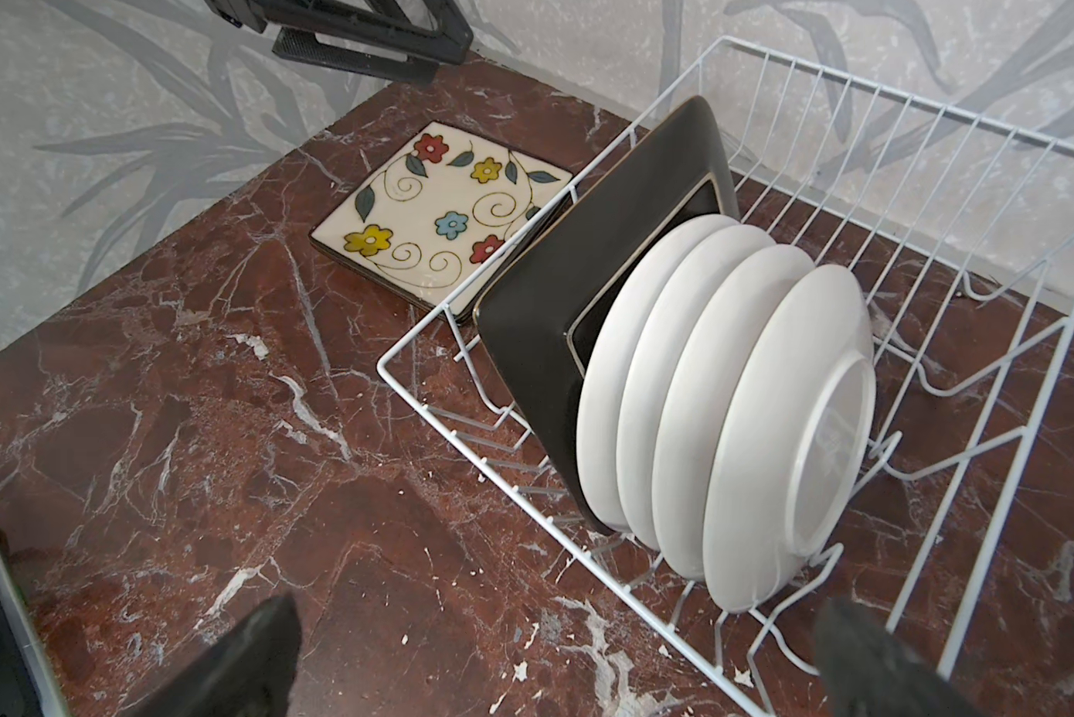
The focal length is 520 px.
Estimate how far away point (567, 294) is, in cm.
26.0
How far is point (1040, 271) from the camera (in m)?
0.478
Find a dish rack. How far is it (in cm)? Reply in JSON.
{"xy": [967, 213], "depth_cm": 49.0}
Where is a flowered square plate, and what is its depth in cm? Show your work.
Position in the image: (457, 191)
Endpoints: (369, 275), (503, 146)
Span in pixels = sqrt((503 - 369)**2 + (275 - 146)**2) = 186 px
Physical span ~ 21.0 cm
Depth = focal length * physical span / span in pixels = 520 * 21.0 / 186 = 58.7 cm
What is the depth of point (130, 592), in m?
0.397
